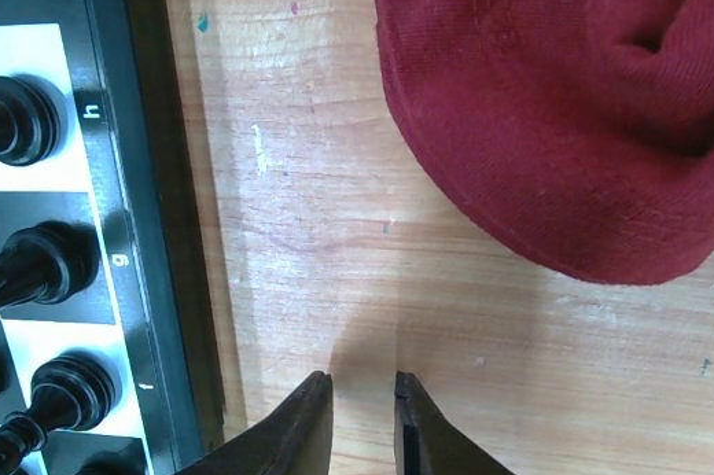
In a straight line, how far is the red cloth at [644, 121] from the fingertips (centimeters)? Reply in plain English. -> About 8.9 centimeters.
